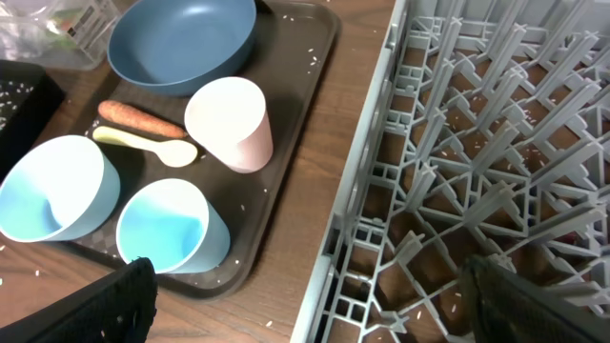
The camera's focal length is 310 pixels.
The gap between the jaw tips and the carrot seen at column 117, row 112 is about 38 cm.
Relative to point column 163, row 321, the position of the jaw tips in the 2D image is higher.
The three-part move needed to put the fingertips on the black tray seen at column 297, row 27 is 1 cm left, 7 cm up and 41 cm forward.
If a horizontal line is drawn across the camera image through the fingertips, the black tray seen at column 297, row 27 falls above it.
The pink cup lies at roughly 32 cm from the camera.
